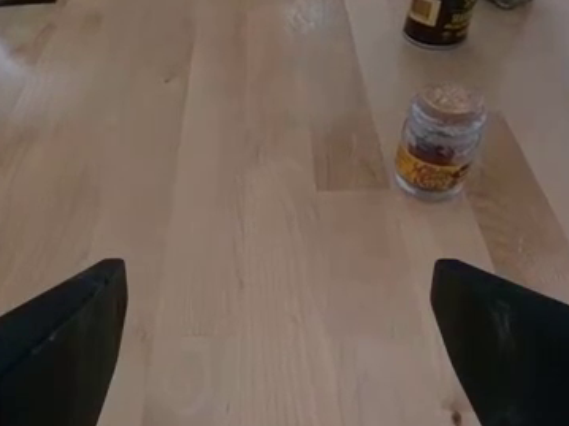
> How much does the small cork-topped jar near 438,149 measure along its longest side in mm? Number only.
62
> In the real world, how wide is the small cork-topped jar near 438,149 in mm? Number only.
38
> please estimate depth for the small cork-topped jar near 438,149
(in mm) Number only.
265
